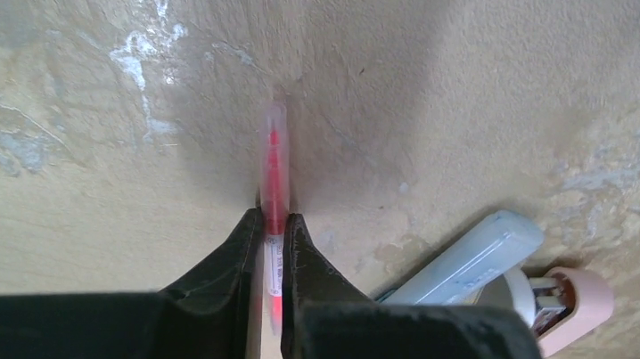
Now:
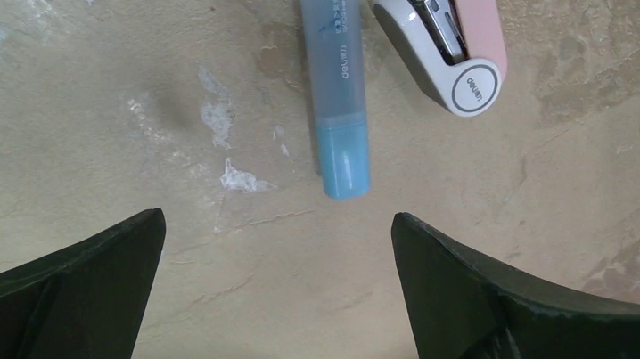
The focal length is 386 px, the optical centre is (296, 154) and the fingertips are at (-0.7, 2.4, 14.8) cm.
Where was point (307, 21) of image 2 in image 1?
[447, 261]
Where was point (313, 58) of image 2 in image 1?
[426, 282]
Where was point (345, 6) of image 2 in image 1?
[486, 279]
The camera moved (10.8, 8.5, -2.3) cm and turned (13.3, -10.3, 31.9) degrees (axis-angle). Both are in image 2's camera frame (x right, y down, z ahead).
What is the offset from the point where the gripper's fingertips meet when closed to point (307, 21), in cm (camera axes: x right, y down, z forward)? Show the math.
In image 1: (447, 261)
Lens distortion: small
With the camera's turn undone = (447, 261) rotated by (-13.3, 10.3, -31.9) degrees = (614, 239)
Shift in x = 614 - 307 = 307 px
Pixels from centre = 614 - 296 = 318 px
Depth = (focal length × move right - pixels from centre × move ahead) / shift = (386 × 10.8 - 318 × (-2.3)) / 307 = (4168.8 - (-731.4)) / 307 = 4900.2 / 307 = 16.0 cm
Right of the camera = (x - centre x) × depth / focal length = (307 - 296) × 16.0 / 386 = 0.5 cm
Down from the camera = (y - centre y) × depth / focal length = (21 - 154) × 16.0 / 386 = -5.5 cm
Offset = (right, down, depth) - fingertips = (0.5, -5.5, 16.0) - (-0.7, 2.4, 14.8) = (1.2, -7.9, 1.2) cm
Between the fingers? no
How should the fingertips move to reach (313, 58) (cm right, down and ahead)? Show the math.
In image 1: (426, 282)
Lens distortion: small
With the camera's turn undone = (426, 282) rotated by (-13.3, 10.3, -31.9) degrees = (609, 274)
Shift in x = 609 - 313 = 296 px
Pixels from centre = 609 - 296 = 313 px
Depth = (focal length × move right - pixels from centre × move ahead) / shift = (386 × 10.8 - 313 × (-2.3)) / 296 = (4168.8 - (-719.9)) / 296 = 4888.7 / 296 = 16.5 cm
Right of the camera = (x - centre x) × depth / focal length = (313 - 296) × 16.5 / 386 = 0.7 cm
Down from the camera = (y - centre y) × depth / focal length = (58 - 154) × 16.5 / 386 = -4.1 cm
Offset = (right, down, depth) - fingertips = (0.7, -4.1, 16.5) - (-0.7, 2.4, 14.8) = (1.4, -6.5, 1.7) cm
Between the fingers? no
